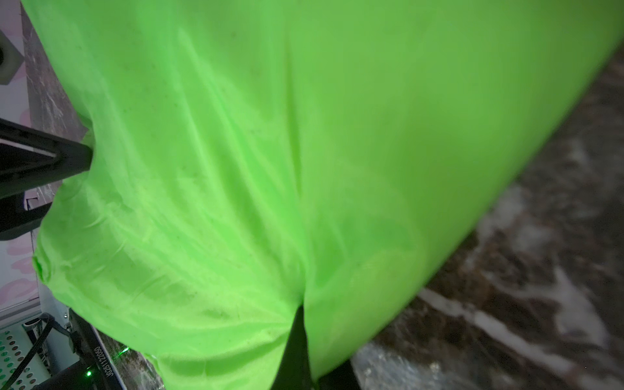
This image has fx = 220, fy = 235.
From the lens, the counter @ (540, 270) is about 0.06 metres away.
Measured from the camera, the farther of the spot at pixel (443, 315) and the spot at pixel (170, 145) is the spot at pixel (170, 145).
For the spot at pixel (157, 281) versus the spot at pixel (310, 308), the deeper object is the spot at pixel (157, 281).
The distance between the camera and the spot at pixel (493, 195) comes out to 0.06 metres.
